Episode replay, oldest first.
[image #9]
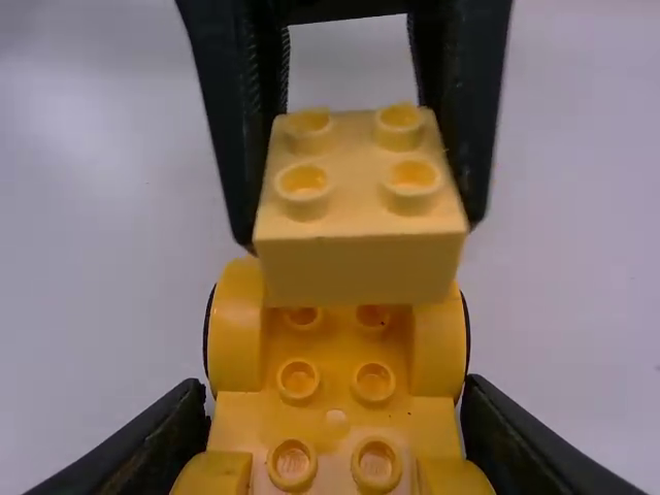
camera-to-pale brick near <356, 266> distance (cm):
6.7
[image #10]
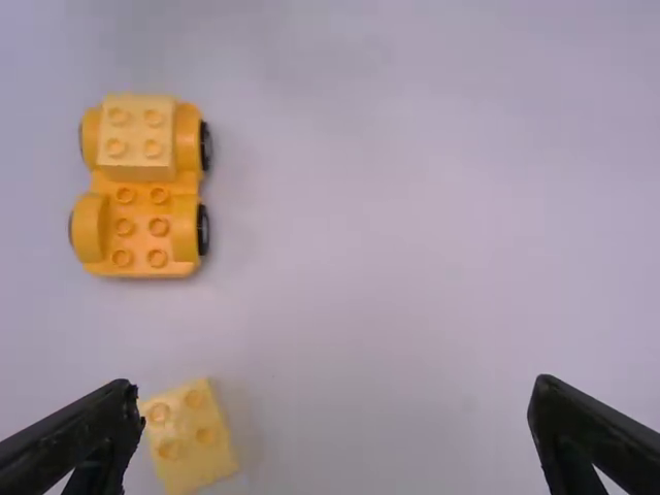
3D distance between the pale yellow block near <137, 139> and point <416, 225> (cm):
15.6
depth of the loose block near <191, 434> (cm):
17.9
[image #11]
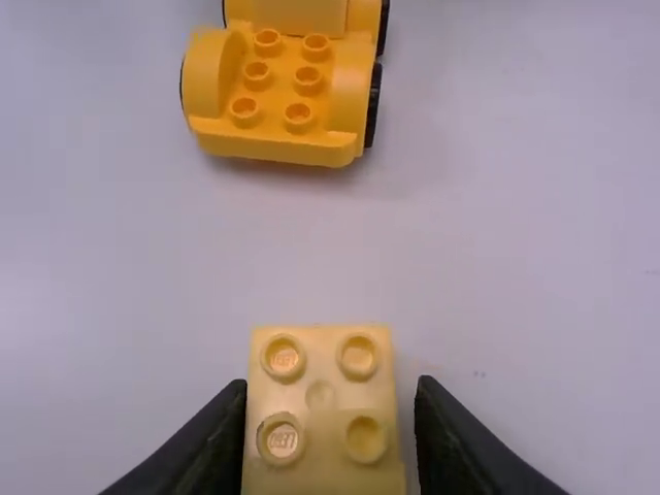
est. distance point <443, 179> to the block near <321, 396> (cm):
8.5
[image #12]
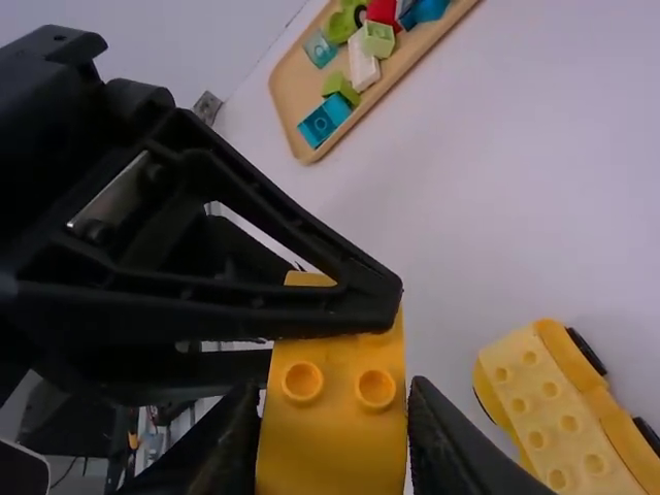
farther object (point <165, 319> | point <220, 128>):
point <220, 128>
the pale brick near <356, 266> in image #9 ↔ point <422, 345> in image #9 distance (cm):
2.7
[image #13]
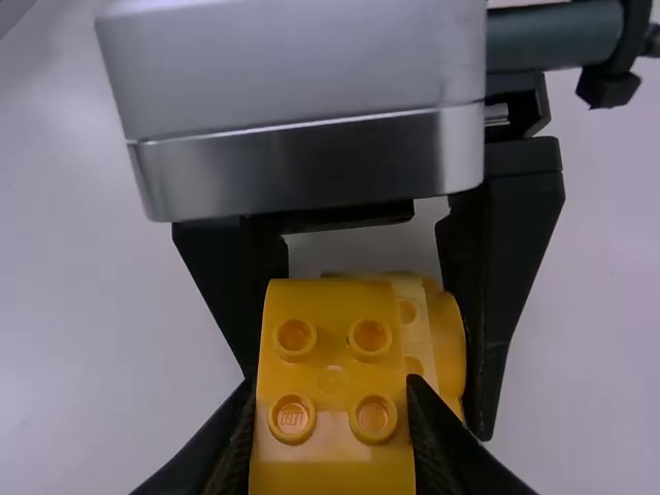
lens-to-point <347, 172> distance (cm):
7.3
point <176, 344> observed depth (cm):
16.0
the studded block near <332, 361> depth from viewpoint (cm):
8.9
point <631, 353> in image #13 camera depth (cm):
14.9
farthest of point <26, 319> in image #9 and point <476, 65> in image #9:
point <26, 319> in image #9
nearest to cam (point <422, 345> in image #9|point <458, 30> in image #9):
point <458, 30> in image #9
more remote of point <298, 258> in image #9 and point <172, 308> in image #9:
point <172, 308> in image #9
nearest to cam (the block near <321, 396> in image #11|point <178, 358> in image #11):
block near <321, 396> in image #11
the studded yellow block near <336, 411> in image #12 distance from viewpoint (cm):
8.2
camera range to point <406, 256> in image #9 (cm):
6.5
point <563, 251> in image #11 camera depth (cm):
12.4
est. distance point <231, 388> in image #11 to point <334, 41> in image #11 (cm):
11.3
